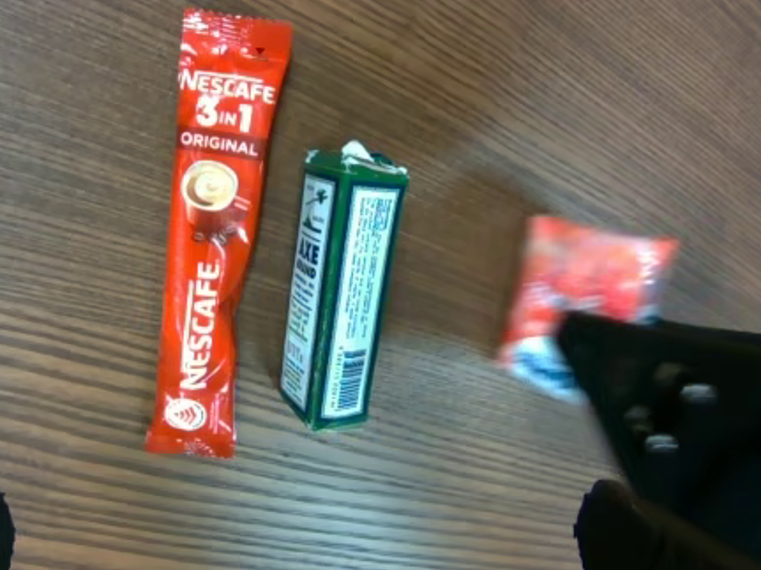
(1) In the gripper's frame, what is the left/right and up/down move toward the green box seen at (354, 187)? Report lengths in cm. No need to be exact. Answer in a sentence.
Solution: Move 2 cm right and 3 cm up to align with the green box seen at (354, 187).
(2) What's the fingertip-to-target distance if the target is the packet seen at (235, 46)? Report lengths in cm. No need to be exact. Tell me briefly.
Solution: approx 15 cm
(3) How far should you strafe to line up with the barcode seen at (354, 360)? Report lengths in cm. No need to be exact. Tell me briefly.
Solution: Something like 2 cm right.
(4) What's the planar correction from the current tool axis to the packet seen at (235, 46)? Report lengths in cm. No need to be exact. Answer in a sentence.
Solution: It's 2 cm left and 7 cm up in the gripper's frame.
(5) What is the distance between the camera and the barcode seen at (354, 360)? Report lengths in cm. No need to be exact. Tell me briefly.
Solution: Roughly 21 cm.
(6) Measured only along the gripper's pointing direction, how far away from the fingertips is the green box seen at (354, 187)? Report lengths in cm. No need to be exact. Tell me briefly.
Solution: It's 11 cm.
